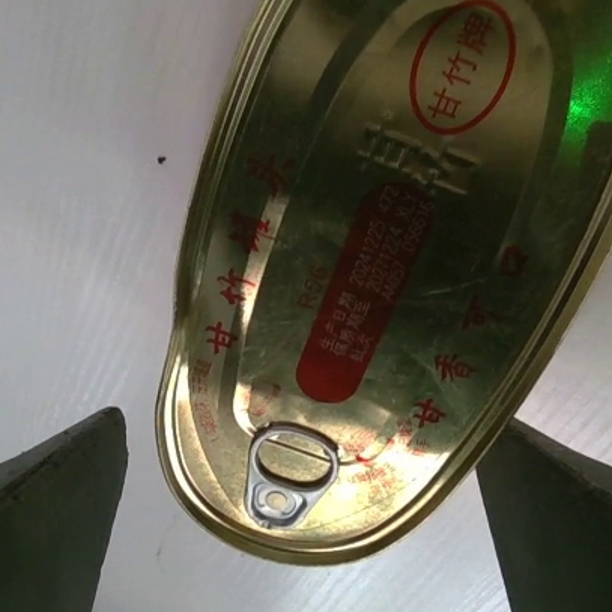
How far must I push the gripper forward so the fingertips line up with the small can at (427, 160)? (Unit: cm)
0.8 centimeters
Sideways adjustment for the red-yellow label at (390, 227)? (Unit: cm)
1.8 centimeters right
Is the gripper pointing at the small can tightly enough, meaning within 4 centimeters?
No
